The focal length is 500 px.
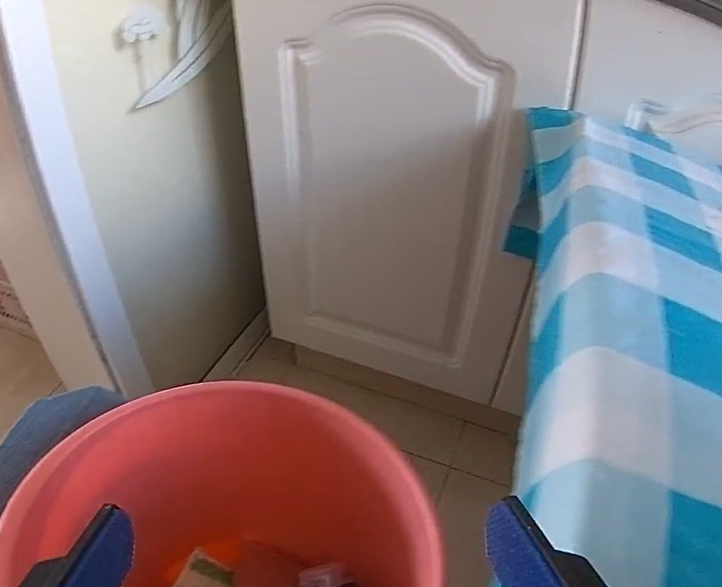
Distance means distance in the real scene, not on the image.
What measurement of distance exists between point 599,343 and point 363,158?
46.8 cm

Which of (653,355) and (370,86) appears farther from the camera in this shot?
(370,86)

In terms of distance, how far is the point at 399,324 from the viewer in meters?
0.747

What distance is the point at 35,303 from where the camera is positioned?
615 millimetres

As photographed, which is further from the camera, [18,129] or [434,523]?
[18,129]

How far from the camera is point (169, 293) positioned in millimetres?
708

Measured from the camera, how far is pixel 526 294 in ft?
2.057

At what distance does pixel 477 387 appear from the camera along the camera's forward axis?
75.6cm

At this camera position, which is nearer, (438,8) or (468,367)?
(438,8)

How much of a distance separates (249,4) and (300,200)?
281 mm

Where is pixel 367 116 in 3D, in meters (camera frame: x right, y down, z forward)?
(0.011, -0.213, 0.568)

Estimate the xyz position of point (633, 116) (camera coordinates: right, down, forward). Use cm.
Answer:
(28.7, -19.5, 44.1)

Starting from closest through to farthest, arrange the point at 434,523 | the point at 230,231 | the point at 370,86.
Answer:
1. the point at 434,523
2. the point at 370,86
3. the point at 230,231

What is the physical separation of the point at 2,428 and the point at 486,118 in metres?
1.046

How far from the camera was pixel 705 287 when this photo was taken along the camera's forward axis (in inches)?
8.81

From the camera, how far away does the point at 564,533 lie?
123mm

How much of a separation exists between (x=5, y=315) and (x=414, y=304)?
1.010m

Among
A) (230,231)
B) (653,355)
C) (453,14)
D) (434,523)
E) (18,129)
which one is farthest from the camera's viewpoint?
(230,231)

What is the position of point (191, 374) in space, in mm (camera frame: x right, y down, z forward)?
(-295, 137, 818)

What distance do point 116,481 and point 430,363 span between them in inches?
22.71

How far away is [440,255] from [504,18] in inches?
12.42

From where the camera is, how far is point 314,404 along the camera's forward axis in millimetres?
254

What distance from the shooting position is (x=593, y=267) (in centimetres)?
22.9
